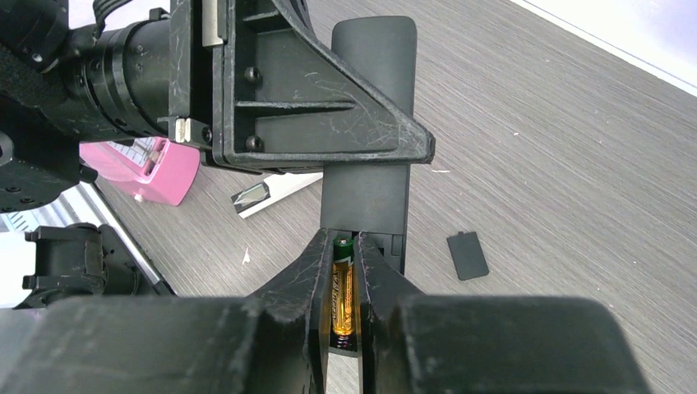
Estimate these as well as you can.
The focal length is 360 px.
The point at (200,190) has a depth from the camera of 528 mm.
The point at (389,131) has a depth from the camera of 143 mm.
In camera coordinates, the point at (610,179) has a depth of 468 mm.
The camera sees the point at (48,159) at a depth of 193 mm.
The camera depth at the point at (343,313) is 136 mm.
Seen from the camera, the point at (24,44) lies at a depth of 148 mm.
